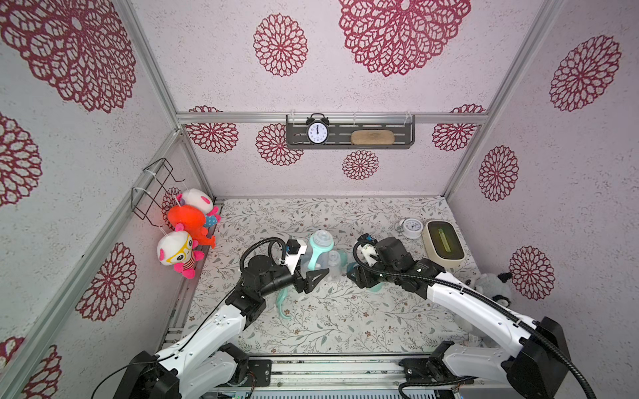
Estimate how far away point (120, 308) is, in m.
0.711
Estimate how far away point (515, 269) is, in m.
0.862
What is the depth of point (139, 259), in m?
0.788
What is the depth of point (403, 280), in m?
0.581
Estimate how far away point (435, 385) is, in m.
0.734
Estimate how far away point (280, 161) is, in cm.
112.4
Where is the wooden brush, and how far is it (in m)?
(357, 137), 0.922 m
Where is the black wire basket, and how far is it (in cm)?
(148, 199), 77.1 cm
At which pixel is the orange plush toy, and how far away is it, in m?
(191, 217), 0.908 m
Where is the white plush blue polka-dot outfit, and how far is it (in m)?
(196, 199), 0.955 m
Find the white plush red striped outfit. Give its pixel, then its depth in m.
(177, 247), 0.817 m
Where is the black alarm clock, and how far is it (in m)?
(318, 129), 0.912 m
